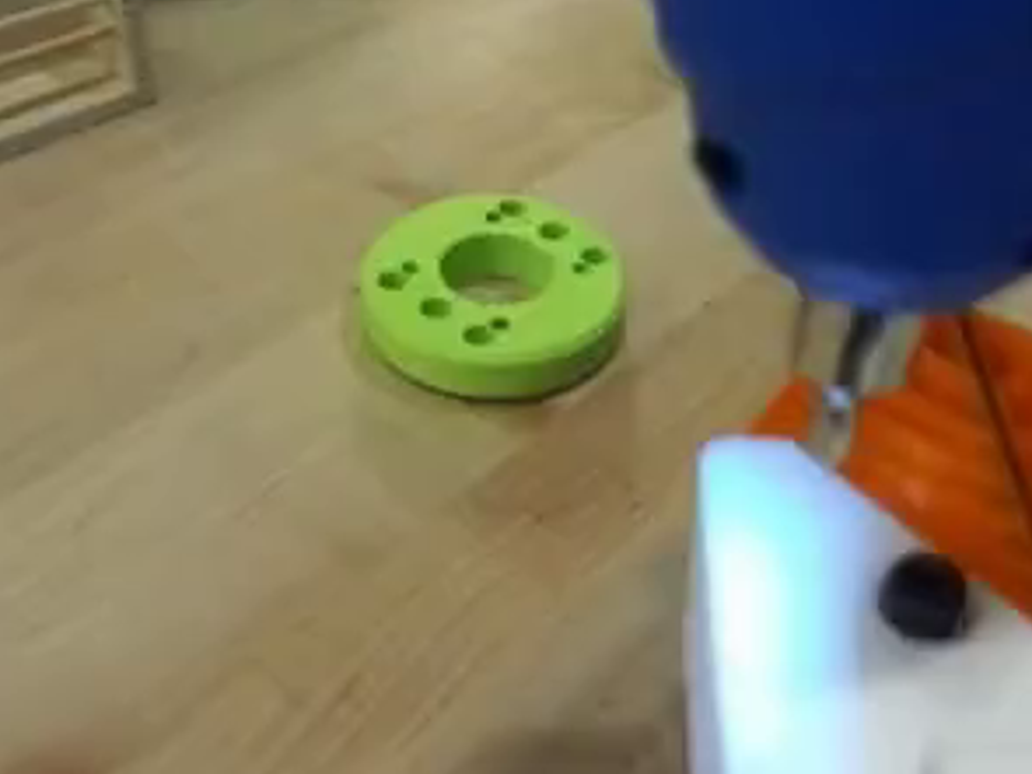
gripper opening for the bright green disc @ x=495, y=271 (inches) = 3.3
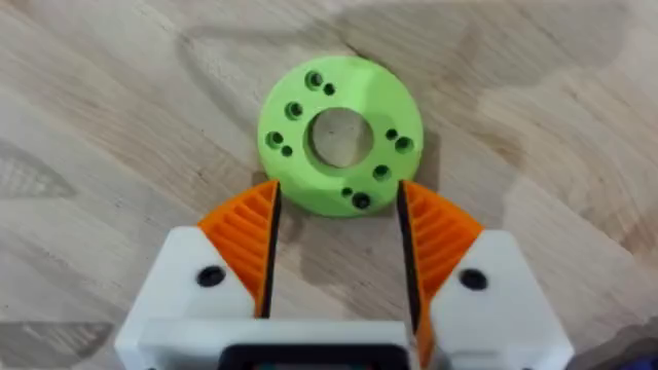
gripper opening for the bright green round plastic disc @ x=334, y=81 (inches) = 3.5
